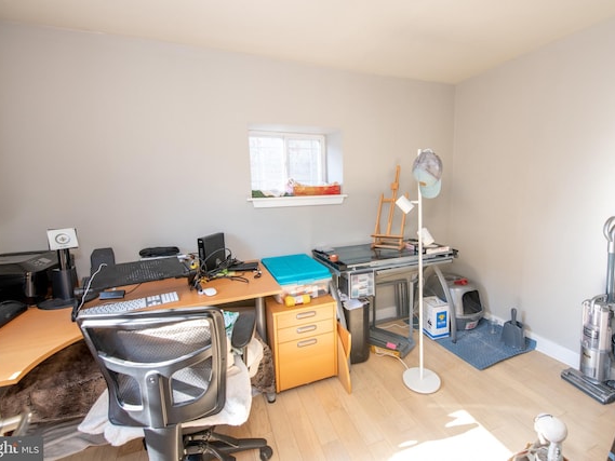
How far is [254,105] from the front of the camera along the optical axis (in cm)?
228

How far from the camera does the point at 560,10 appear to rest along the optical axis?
1.70m

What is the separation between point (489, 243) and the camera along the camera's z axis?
8.81 ft

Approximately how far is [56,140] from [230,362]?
1.74 m

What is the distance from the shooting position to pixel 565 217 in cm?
211

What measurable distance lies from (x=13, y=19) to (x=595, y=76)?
351 cm

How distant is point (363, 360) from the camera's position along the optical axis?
2.28m

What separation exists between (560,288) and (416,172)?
1.48 metres

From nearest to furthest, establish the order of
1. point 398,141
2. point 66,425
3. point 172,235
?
1. point 66,425
2. point 172,235
3. point 398,141

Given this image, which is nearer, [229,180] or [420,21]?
[420,21]

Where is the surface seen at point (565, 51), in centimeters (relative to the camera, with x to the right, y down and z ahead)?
(177, -123, 202)

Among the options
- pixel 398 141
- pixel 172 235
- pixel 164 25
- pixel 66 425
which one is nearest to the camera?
pixel 66 425

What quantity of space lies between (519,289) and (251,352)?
2267 millimetres

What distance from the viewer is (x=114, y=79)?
1.95 metres

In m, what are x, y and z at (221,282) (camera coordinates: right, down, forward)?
(-0.55, 0.33, 1.93)

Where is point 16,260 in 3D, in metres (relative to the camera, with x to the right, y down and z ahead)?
(-1.49, 0.16, 1.59)

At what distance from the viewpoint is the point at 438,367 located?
2.20 m

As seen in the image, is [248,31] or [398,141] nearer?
[248,31]

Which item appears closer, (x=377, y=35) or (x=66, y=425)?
(x=66, y=425)

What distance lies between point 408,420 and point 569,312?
147cm

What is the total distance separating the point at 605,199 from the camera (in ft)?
6.22

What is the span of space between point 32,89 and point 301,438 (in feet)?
8.31

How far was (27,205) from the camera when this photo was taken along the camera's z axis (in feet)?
6.14
